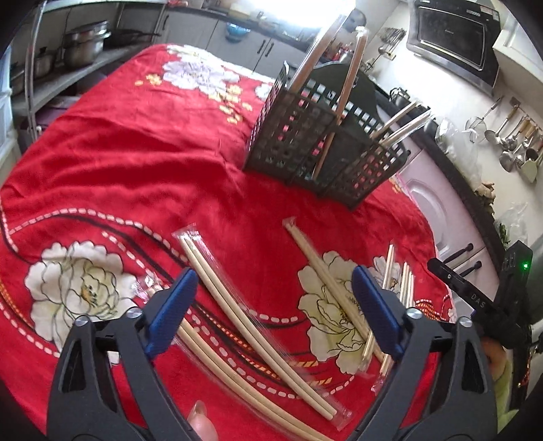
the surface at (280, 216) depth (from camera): 0.208 m
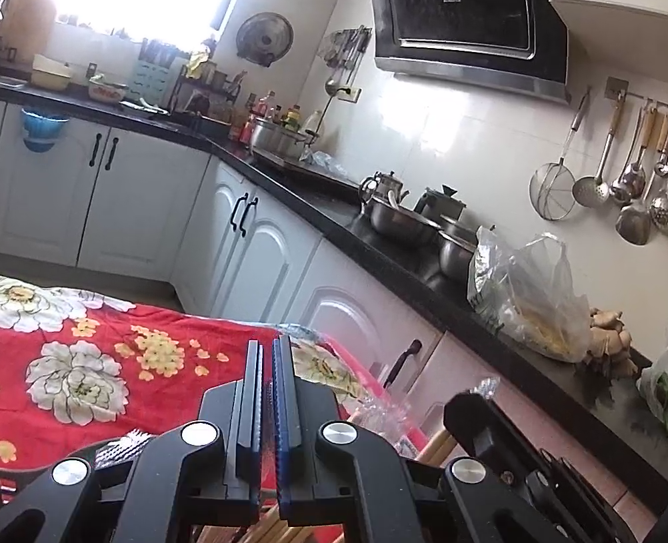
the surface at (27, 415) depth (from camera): 0.267 m
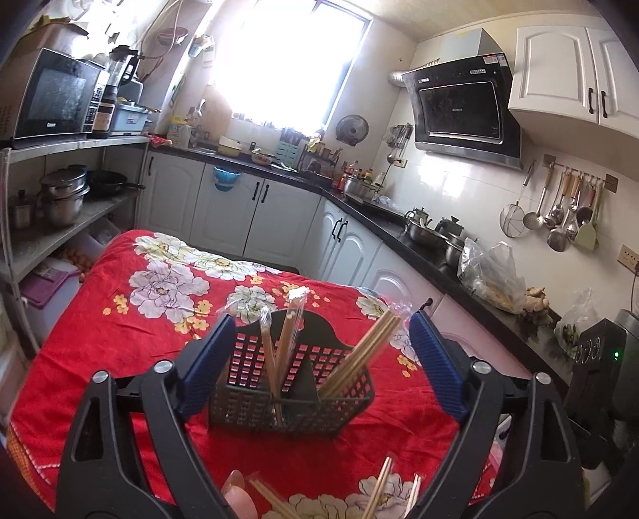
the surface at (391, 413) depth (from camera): 0.318 m
